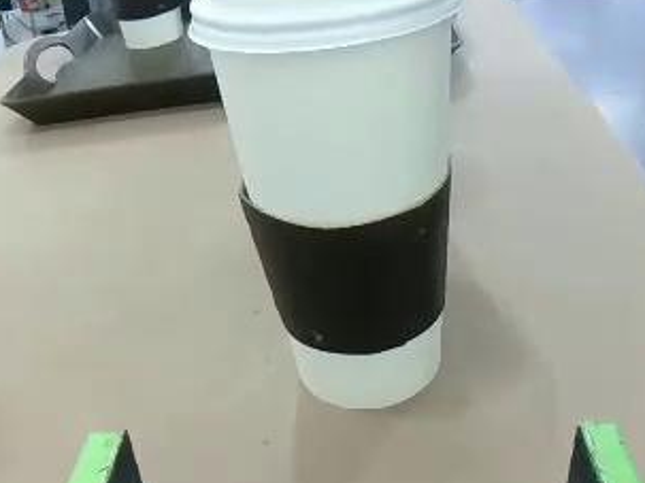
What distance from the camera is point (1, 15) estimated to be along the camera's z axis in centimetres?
238.6

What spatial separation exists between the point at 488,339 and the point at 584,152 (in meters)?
0.191

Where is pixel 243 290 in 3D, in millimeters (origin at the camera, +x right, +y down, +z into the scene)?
(-39, 24, 384)

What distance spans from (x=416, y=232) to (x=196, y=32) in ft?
0.321

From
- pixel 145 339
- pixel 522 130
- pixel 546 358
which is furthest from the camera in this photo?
pixel 522 130

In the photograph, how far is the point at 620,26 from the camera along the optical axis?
3.386 metres

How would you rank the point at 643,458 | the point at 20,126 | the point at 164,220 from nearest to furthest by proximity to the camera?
the point at 643,458
the point at 164,220
the point at 20,126

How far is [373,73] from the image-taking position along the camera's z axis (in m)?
0.220

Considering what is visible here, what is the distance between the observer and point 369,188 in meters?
0.242

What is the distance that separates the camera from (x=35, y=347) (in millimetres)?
363

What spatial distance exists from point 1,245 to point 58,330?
0.119 meters

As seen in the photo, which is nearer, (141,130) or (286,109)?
(286,109)

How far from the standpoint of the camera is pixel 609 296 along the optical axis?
0.341 m

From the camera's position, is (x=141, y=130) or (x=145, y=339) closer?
(x=145, y=339)

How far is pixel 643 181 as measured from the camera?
1.391 feet

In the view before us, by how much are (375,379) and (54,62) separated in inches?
22.87

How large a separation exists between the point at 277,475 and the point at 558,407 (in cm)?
11.2

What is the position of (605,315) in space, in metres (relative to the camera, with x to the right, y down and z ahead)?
(0.127, 0.034, 0.331)

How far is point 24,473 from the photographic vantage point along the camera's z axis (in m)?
0.290

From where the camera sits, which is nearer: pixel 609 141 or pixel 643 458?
pixel 643 458

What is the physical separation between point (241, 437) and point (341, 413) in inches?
1.61

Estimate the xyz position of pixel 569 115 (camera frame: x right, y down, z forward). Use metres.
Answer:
(0.171, -0.087, 0.514)

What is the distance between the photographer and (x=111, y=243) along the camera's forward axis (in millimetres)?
443
